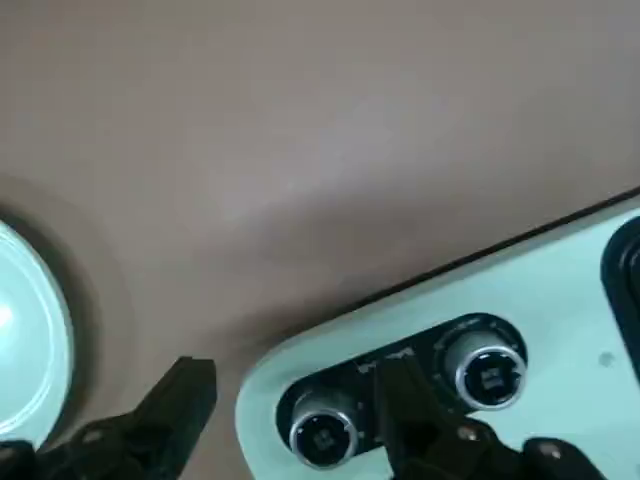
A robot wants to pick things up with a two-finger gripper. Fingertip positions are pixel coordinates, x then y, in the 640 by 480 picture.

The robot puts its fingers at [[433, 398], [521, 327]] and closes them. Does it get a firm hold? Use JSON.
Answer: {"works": true}

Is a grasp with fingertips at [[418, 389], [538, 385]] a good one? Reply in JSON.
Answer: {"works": true}

